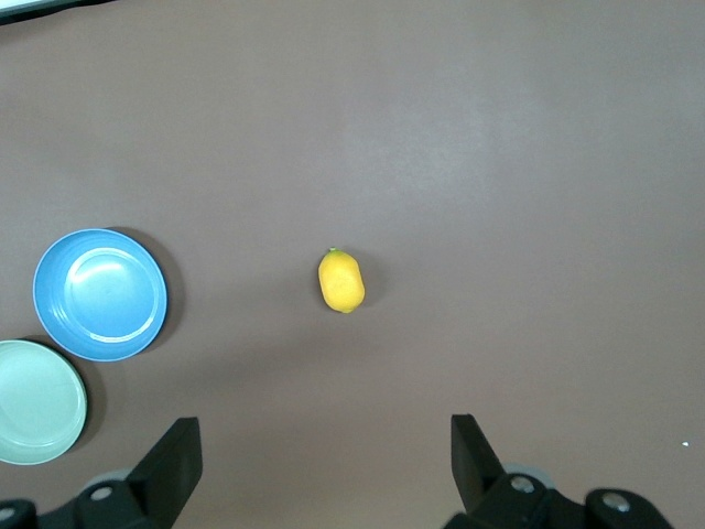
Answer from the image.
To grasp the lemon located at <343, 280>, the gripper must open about 5.9cm.
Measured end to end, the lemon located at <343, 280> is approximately 9.2cm.
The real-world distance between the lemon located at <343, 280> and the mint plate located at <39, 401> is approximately 51.5cm.
